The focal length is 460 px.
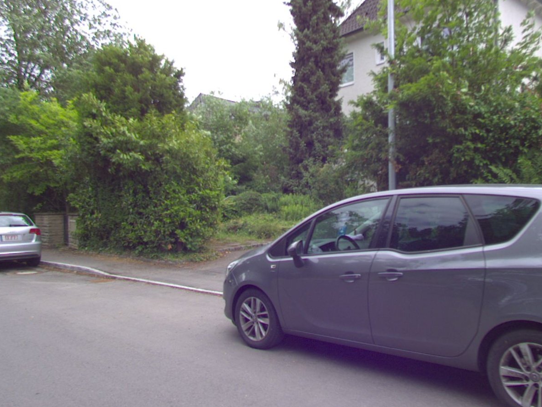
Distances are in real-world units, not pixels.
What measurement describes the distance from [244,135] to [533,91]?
18.8 m

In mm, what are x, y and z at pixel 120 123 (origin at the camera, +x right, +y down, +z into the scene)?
(-3766, -1954, 11612)

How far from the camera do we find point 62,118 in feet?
50.9

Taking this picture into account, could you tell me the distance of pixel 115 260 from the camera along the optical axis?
12.7 metres

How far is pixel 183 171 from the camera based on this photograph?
37.4ft

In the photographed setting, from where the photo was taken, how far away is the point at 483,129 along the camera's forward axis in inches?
265

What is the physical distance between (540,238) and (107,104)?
11.2m

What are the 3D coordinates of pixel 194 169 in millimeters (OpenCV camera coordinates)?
(-1901, -835, 11410)

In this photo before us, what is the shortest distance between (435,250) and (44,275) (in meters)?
10.2

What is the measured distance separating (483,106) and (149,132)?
7701 millimetres

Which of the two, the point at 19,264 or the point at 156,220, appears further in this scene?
the point at 19,264

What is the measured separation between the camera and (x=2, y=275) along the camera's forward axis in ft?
36.3

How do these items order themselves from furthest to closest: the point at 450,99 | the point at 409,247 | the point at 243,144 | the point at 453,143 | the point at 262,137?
the point at 262,137, the point at 243,144, the point at 453,143, the point at 450,99, the point at 409,247

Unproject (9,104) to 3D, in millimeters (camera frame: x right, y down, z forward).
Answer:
(-9195, -3377, 16473)

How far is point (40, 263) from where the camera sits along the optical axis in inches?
497

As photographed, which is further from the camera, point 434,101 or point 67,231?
point 67,231

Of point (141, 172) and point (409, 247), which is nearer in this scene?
point (409, 247)

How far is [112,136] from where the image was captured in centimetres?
1184

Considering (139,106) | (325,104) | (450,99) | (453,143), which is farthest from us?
(325,104)

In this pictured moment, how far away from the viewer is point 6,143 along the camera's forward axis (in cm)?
1650

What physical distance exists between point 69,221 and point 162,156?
6168mm

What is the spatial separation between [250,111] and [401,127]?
1933cm

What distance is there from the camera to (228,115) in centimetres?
2340
